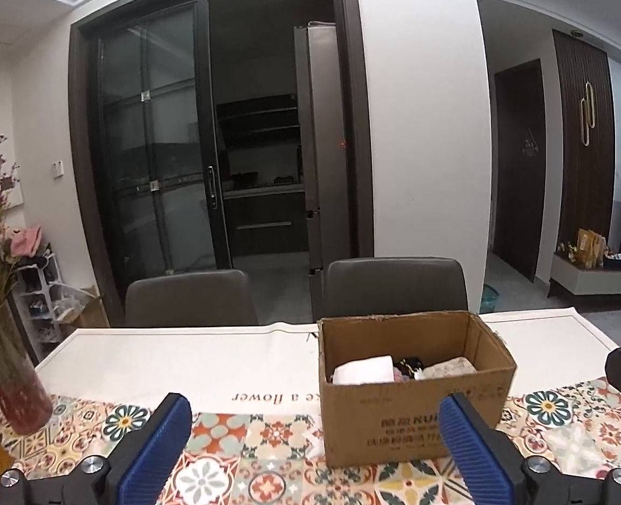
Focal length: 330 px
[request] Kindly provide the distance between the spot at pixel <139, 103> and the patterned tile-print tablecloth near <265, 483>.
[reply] 180 centimetres
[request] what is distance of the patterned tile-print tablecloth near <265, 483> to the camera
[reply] 35 centimetres
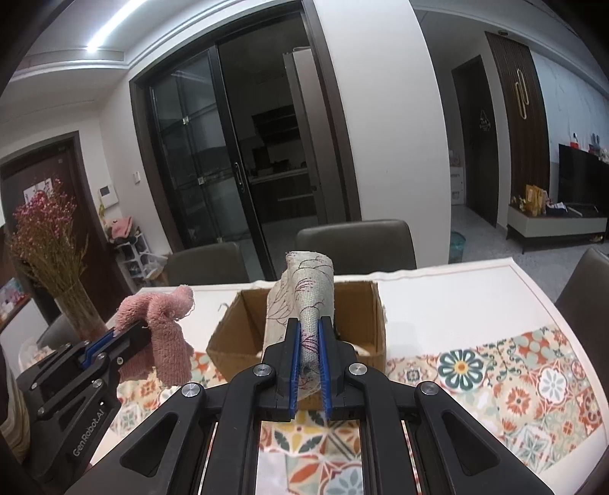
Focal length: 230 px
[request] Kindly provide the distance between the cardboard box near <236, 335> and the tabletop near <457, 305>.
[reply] 47 centimetres
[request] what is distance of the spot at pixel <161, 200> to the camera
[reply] 162 centimetres
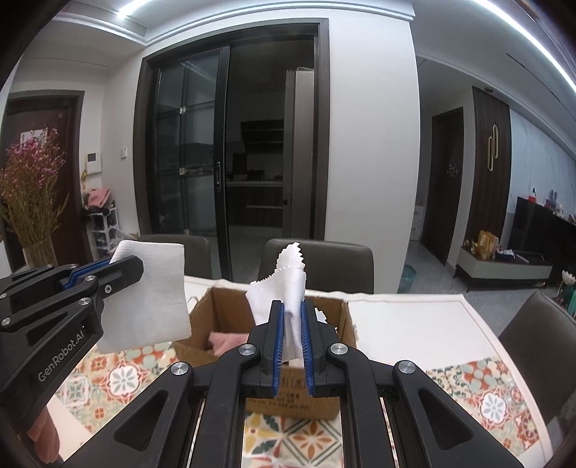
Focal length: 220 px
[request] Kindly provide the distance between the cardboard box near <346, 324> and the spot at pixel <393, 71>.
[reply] 152 centimetres
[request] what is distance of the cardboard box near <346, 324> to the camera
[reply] 31 centimetres
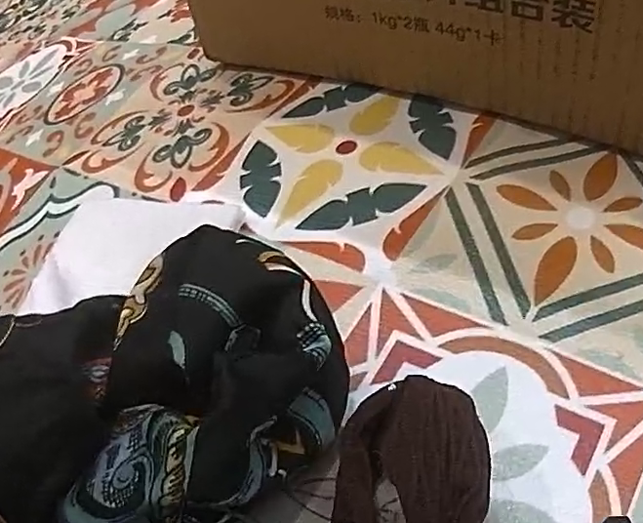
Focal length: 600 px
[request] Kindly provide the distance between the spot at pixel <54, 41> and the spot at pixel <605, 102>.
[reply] 38 centimetres
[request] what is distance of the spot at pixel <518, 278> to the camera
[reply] 17 centimetres
